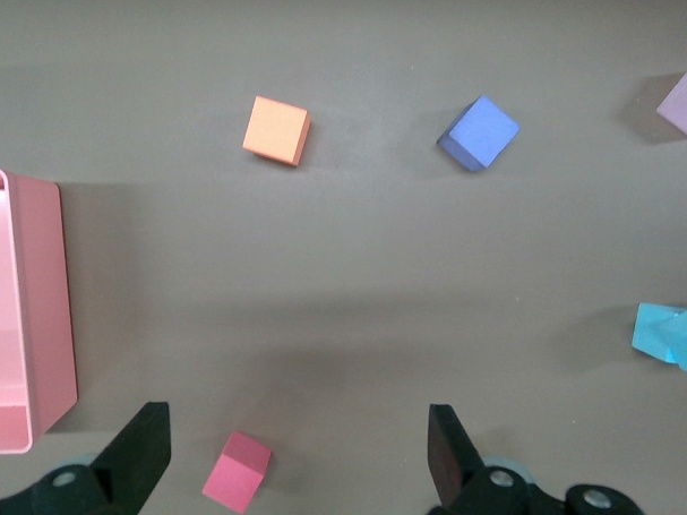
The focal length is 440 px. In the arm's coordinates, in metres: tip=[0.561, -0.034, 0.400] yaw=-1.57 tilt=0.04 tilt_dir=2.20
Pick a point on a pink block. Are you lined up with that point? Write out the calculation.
Pink block: pixel (238, 474)
Going straight down, the gripper lands at: (331, 260)
Offset right in the picture ≈ -0.119 m
Offset up in the picture ≈ -0.256 m
Picture right, in the arm's axes = (cos(yaw), sin(yaw)) = (cos(-1.57), sin(-1.57)) = (0.001, -1.000)
Picture up, in the arm's axes = (-sin(yaw), cos(yaw)) = (1.000, 0.001)
Move = offset right × picture right + offset up × picture up = -0.119 × (0.001, -1.000) + (-0.256) × (1.000, 0.001) = (-0.256, 0.119) m
Goal = tip + move = (0.561, -0.034) + (-0.256, 0.119) = (0.305, 0.085) m
Length of the move = √((-0.256)² + 0.119²) = 0.282 m
Lined up (within 0.02 m)? 0.282 ≥ 0.02, so no
